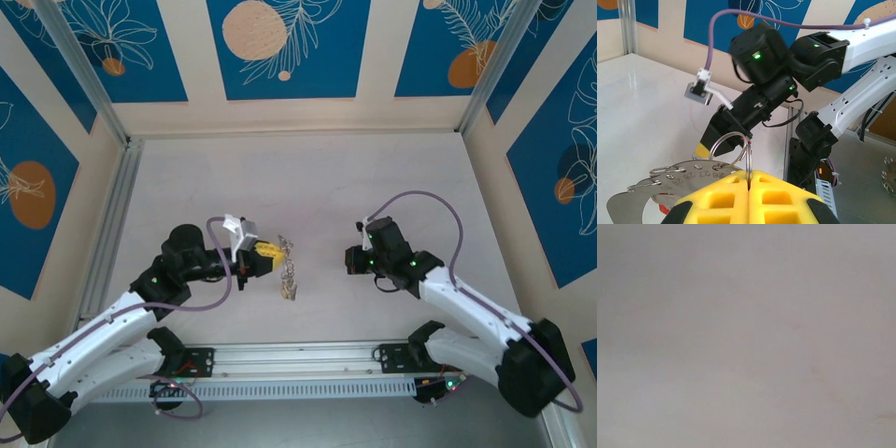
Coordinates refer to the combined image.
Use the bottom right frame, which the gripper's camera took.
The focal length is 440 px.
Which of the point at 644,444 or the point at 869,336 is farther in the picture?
the point at 644,444

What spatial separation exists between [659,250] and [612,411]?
3.92 inches

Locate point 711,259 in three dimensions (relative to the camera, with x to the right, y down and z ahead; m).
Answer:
(-0.018, -0.042, 0.253)

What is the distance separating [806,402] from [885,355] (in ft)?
0.141

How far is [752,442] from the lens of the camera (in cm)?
21.1

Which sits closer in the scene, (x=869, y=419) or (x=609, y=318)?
(x=869, y=419)

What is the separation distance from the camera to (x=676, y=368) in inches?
9.79

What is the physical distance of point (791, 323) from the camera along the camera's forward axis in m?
0.214

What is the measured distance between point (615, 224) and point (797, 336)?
162 mm

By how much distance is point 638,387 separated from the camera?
263 millimetres

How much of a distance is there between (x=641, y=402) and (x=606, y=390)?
0.032 metres

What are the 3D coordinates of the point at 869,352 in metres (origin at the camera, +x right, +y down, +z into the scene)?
(0.054, 0.007, 0.188)

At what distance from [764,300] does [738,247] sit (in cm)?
3.6

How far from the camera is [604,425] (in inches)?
10.75

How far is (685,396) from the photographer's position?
241 mm

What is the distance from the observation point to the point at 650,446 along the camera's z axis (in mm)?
248

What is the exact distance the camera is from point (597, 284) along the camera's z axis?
305 mm

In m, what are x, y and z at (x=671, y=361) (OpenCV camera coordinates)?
(-0.041, 0.015, 0.252)

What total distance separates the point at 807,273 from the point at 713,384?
75mm

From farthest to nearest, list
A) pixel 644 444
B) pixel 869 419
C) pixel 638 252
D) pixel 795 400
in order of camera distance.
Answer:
1. pixel 638 252
2. pixel 644 444
3. pixel 795 400
4. pixel 869 419

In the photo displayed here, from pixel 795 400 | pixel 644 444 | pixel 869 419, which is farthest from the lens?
pixel 644 444

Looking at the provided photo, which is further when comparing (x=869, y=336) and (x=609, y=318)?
(x=609, y=318)

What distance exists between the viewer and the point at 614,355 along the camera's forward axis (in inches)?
11.08
